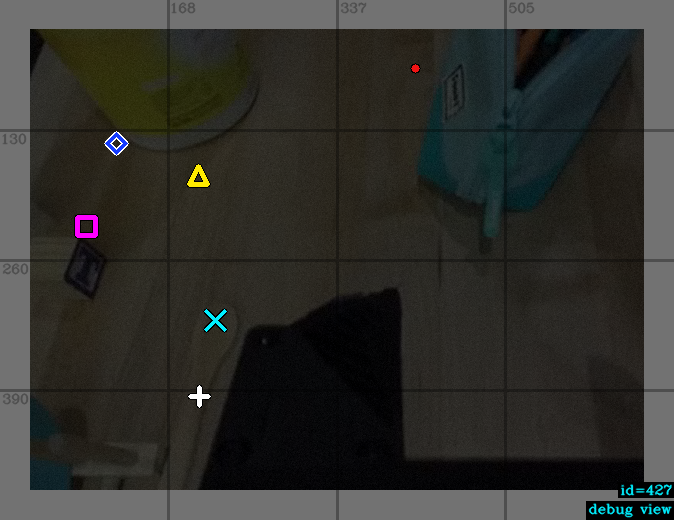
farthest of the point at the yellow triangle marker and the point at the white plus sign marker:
the point at the yellow triangle marker
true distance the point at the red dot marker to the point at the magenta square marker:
247 mm
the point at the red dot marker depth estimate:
401 mm
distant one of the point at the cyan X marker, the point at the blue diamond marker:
the point at the blue diamond marker
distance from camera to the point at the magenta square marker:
390 mm
